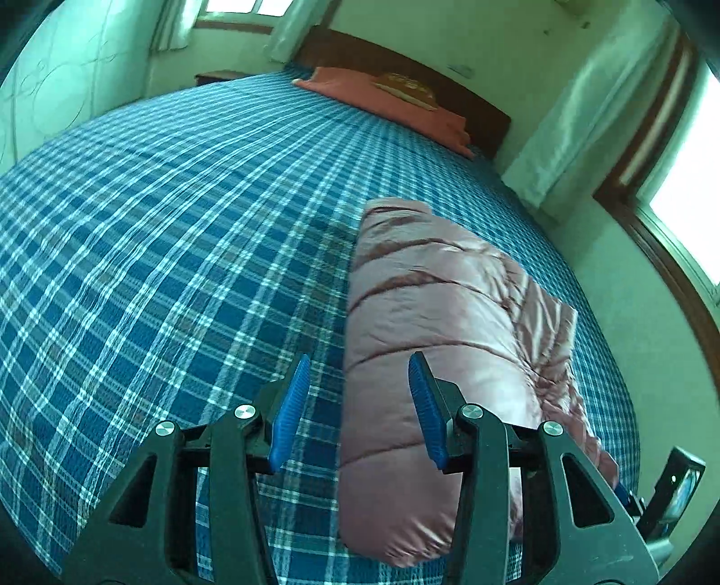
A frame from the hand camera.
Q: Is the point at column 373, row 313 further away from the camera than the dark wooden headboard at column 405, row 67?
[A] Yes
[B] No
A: [B] No
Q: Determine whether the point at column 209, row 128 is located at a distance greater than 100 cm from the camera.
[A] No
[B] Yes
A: [A] No
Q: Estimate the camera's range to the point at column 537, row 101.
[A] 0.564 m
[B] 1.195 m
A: [B] 1.195 m
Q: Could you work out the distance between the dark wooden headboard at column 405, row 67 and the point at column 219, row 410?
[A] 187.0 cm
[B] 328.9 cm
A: [A] 187.0 cm
